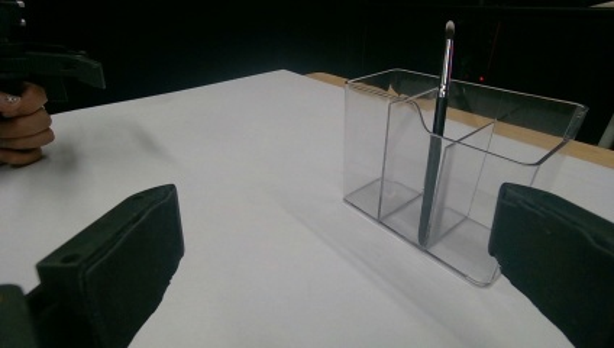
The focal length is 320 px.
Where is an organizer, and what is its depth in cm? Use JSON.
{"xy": [510, 128], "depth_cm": 20.0}
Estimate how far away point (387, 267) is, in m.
0.210
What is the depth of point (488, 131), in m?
0.204
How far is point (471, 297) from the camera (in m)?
0.188
